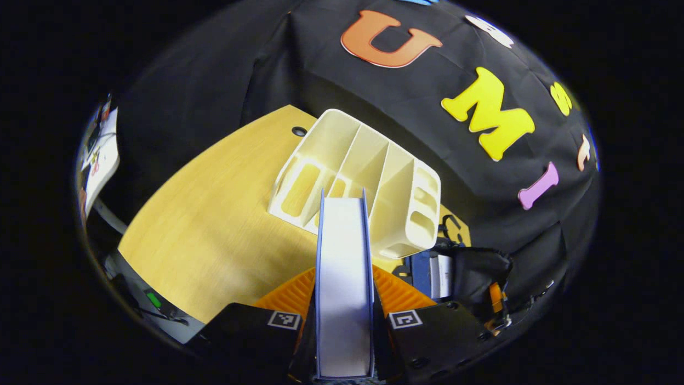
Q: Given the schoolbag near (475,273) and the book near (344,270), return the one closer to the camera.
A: The book is nearer the lens.
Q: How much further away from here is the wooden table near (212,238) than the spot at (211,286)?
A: Looks like 4.9 cm.
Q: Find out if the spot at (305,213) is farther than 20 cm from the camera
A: Yes
